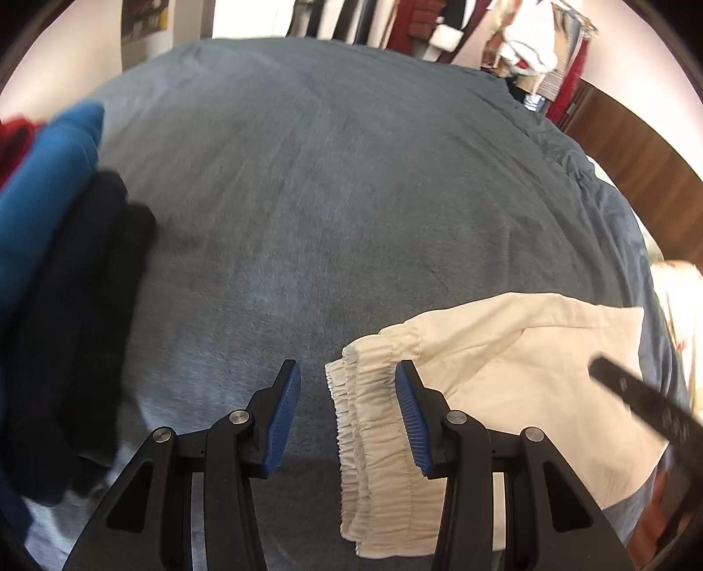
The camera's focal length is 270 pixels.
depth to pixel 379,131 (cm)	27.3
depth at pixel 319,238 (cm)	17.2
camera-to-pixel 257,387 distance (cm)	12.3
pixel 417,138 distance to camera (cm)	28.9
